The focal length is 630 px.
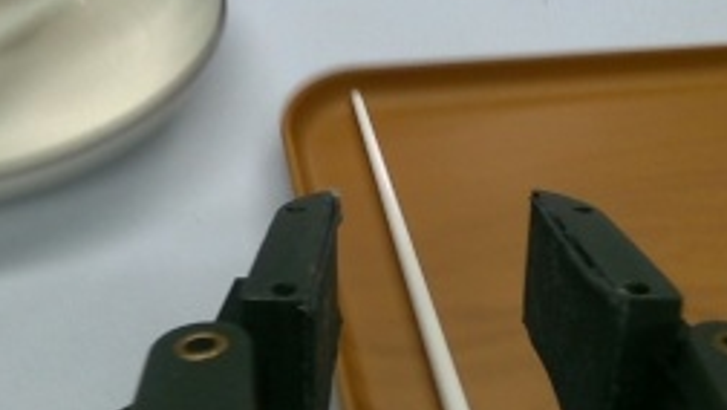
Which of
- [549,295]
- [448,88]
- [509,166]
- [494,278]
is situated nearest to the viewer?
[549,295]

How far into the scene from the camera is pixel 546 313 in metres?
0.092

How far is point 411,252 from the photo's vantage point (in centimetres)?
19.1

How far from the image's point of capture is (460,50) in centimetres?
27.5

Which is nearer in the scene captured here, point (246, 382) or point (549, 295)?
point (246, 382)

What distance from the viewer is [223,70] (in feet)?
0.817

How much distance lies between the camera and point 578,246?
84mm

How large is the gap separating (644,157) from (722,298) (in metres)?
0.064

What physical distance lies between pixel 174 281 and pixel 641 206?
15.8 centimetres

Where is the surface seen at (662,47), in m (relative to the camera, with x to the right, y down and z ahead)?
(0.130, -0.069, 0.271)

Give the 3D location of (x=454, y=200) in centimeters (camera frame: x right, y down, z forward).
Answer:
(3.1, -0.1, 21.1)

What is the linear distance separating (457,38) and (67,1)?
0.160 metres

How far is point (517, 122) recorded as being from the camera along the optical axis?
0.242m

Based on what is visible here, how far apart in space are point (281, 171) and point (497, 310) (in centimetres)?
8.6

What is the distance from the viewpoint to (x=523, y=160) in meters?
0.227

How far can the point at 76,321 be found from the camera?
0.170m

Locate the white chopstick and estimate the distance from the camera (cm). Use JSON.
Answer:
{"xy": [422, 295], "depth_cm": 18.1}

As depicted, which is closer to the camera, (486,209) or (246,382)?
(246,382)
